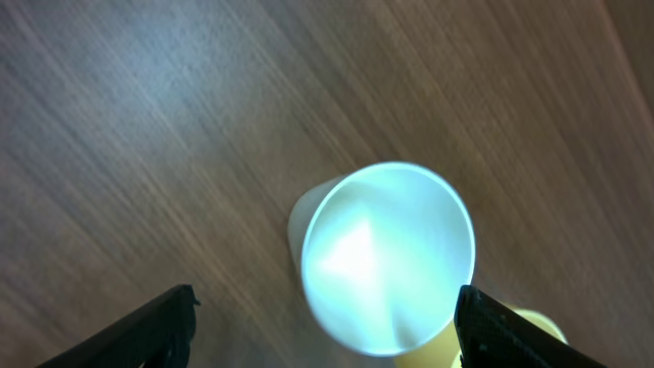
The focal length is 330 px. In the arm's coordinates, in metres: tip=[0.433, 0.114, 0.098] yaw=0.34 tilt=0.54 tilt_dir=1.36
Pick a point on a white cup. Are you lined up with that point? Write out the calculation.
White cup: at (410, 231)
Spot straight below the gripper: (270, 239)
Offset right in the picture ≈ 0.061 m
Offset up in the picture ≈ 0.010 m
Picture right, in the arm's axes = (cos(yaw), sin(yaw)) = (cos(0.34), sin(0.34)) = (0.943, 0.333)
Picture up, in the arm's axes = (-sin(yaw), cos(yaw)) = (-0.333, 0.943)
Move = offset right * picture right + offset up * picture up = 0.061 * (0.943, 0.333) + 0.010 * (-0.333, 0.943) = (0.054, 0.030) m
Target = tip + move = (0.433, 0.114) + (0.054, 0.030) = (0.487, 0.144) m
Distance to move = sqrt(0.054^2 + 0.030^2) = 0.062 m
Lined up (within 0.02 m)? 0.062 >= 0.02, so no
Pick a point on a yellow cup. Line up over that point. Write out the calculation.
Yellow cup: at (436, 354)
Spot straight below the gripper: (270, 239)
Offset right in the picture ≈ 0.067 m
Offset up in the picture ≈ -0.045 m
Picture right, in the arm's axes = (cos(yaw), sin(yaw)) = (cos(0.34), sin(0.34)) = (0.943, 0.333)
Picture up, in the arm's axes = (-sin(yaw), cos(yaw)) = (-0.333, 0.943)
Move = offset right * picture right + offset up * picture up = 0.067 * (0.943, 0.333) + (-0.045) * (-0.333, 0.943) = (0.078, -0.020) m
Target = tip + move = (0.433, 0.114) + (0.078, -0.020) = (0.511, 0.094) m
Distance to move = sqrt(0.078^2 + (-0.020)^2) = 0.081 m
Lined up already (within 0.02 m)? 0.081 >= 0.02, so no
